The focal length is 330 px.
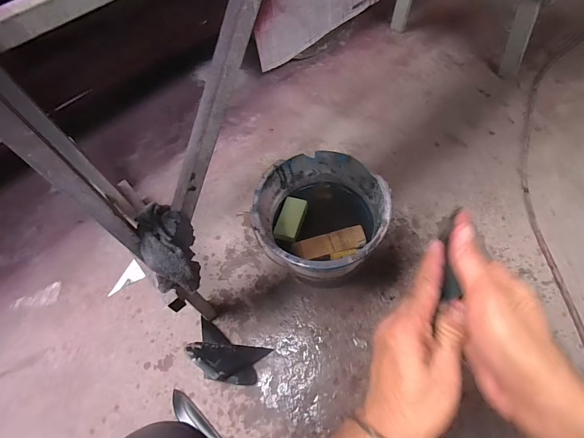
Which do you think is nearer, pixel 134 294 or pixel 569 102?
pixel 134 294

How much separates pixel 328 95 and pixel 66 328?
1.035m

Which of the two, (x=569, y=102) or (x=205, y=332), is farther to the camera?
(x=569, y=102)

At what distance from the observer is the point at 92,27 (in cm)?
102.7

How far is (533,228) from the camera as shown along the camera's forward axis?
79.5cm

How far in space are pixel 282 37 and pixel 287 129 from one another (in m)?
0.298

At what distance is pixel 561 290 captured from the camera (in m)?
0.712

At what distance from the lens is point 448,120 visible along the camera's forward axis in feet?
3.309

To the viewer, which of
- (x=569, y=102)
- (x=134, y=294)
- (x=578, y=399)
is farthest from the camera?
(x=569, y=102)

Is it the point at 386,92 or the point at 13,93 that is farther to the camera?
the point at 386,92

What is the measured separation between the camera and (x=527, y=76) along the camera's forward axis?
105.2cm

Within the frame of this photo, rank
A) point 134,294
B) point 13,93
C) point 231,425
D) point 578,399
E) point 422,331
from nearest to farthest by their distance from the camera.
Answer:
point 578,399, point 422,331, point 13,93, point 231,425, point 134,294

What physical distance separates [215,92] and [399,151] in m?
0.705

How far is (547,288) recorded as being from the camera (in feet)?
2.372

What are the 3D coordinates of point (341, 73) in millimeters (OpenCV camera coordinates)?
(180, -535, 1194)

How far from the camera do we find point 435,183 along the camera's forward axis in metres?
0.897

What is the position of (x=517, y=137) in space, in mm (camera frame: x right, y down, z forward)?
(649, -235, 935)

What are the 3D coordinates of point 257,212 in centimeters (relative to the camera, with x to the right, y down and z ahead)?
(-6.8, -1.3, 63.6)

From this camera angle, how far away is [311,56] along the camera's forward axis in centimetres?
126.2

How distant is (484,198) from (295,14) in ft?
2.658

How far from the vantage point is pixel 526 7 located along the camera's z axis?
0.926 m

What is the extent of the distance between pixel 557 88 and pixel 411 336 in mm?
1178

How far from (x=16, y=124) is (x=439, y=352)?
17.11 inches
